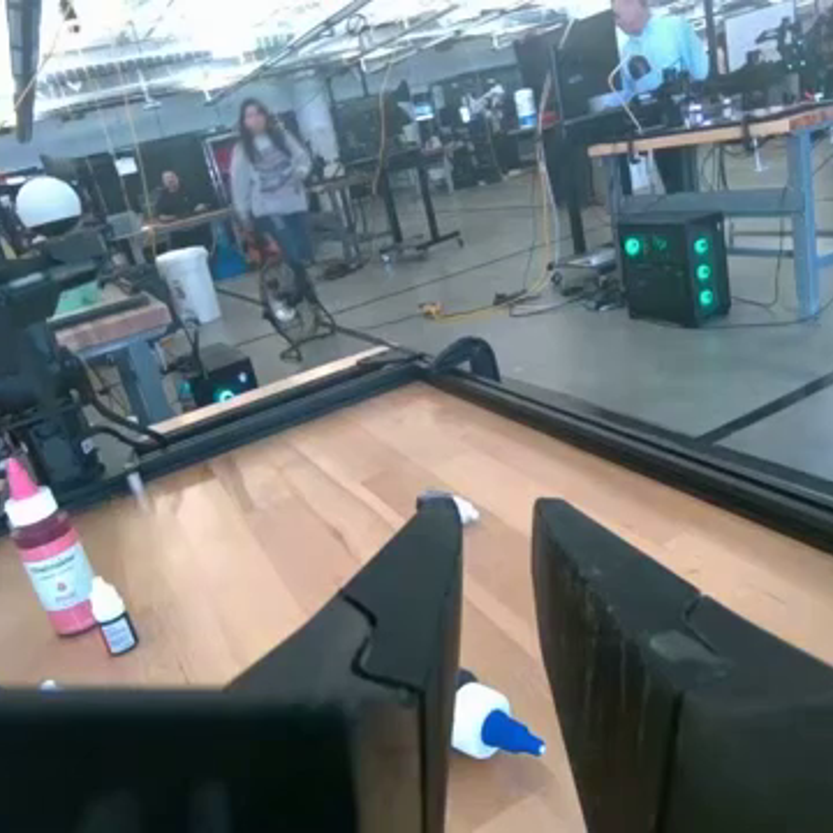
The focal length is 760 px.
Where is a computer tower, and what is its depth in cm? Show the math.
Position in the image: (674, 253)
Opposite edges: (668, 213), (679, 323)
Apparent size = sqrt((679 - 668)^2 + (323 - 213)^2) = 111 px
Physical size: about 49.1 cm
Depth = focal length * physical size / apparent size = 760 * 49.1 / 111 = 336.2 cm
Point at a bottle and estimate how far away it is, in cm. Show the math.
Position in the image: (56, 565)
Opposite edges: (10, 458), (84, 627)
Apparent size = sqrt((84 - 10)^2 + (627 - 458)^2) = 184 px
Physical size: about 11.9 cm
Depth = focal length * physical size / apparent size = 760 * 11.9 / 184 = 49.2 cm
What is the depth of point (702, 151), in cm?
353.5
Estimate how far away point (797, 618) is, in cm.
35.0
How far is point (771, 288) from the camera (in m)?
3.44
